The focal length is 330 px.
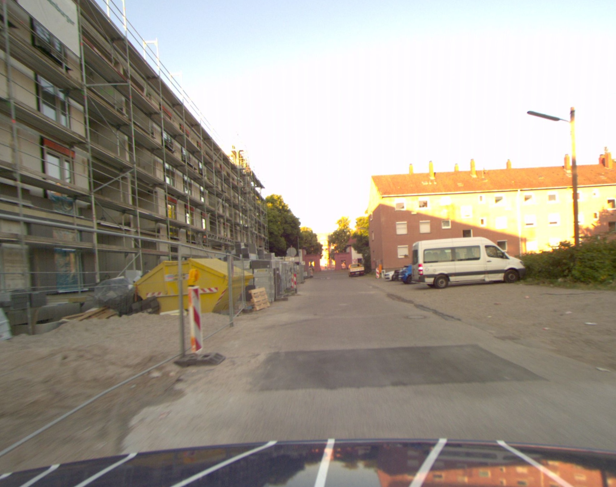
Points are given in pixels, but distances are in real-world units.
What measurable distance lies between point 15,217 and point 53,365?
898 centimetres

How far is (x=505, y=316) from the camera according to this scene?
8307 millimetres

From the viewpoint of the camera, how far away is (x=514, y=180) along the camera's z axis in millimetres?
39535

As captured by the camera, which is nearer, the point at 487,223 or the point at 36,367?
the point at 36,367

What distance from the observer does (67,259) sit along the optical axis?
13447 mm

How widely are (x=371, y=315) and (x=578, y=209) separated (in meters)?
41.9

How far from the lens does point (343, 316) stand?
10.6 metres

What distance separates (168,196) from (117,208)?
732 centimetres

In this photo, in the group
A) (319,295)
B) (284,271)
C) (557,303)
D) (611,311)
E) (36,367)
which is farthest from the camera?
(284,271)

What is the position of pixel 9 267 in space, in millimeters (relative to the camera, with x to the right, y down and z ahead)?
(-9286, 831, 11085)

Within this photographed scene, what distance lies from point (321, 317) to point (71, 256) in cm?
1028

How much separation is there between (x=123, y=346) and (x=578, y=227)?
4768cm

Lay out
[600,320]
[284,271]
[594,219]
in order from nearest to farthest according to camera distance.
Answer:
[600,320]
[284,271]
[594,219]

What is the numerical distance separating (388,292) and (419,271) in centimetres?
202

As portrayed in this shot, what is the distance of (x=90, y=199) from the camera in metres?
13.5

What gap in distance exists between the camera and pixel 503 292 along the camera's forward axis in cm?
1281

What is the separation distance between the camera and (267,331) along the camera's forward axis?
873 centimetres

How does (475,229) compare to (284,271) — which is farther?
(475,229)

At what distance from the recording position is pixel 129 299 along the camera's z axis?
478 inches

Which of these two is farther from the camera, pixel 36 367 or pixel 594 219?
pixel 594 219

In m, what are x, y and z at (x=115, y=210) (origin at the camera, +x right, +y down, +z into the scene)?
(-8.66, -1.41, 15.92)

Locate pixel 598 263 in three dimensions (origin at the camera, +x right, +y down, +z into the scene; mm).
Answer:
(12668, 867, 13408)

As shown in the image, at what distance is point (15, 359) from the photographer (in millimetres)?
5275
